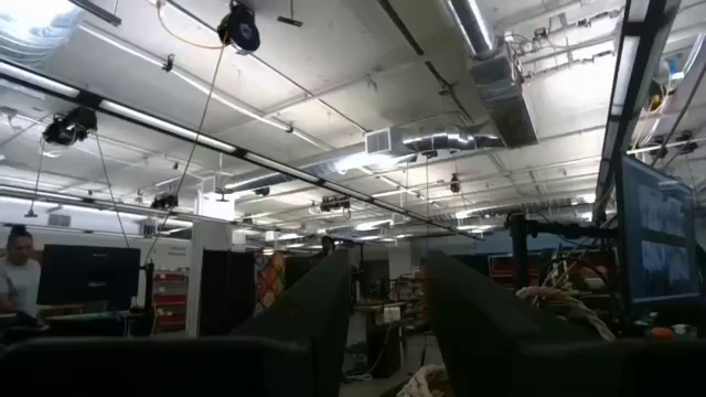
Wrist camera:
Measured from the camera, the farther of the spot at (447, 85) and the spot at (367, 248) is the spot at (367, 248).
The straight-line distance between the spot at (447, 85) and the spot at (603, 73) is 1.3 meters.
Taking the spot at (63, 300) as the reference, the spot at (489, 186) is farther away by 3.0 meters.
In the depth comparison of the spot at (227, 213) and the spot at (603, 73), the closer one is the spot at (603, 73).
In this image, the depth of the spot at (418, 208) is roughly 5.4 meters.
